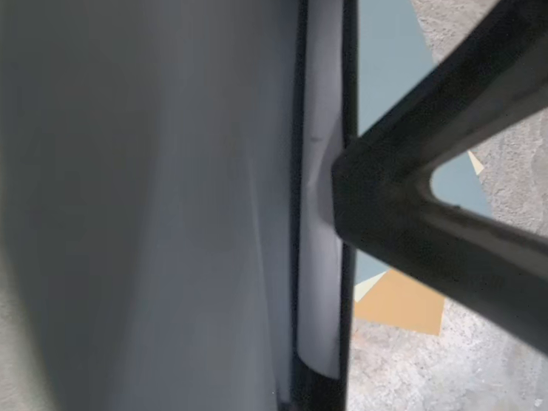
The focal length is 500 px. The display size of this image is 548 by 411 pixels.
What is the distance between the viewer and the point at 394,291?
294 mm

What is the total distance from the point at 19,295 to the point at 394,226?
0.812ft

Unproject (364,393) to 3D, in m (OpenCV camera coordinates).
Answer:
(0.052, 0.099, 0.293)

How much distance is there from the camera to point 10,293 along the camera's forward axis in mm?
274

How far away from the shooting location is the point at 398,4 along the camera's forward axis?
289 mm

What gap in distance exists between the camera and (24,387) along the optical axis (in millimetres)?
277

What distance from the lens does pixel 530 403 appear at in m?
0.302

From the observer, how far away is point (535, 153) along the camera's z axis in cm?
30.0

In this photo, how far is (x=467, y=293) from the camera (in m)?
0.073

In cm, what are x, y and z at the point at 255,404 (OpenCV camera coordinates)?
(-0.3, 3.0, 8.4)

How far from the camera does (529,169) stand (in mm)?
300

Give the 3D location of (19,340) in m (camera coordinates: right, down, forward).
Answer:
(-0.136, 0.066, 0.276)

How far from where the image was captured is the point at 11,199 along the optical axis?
10.56 inches
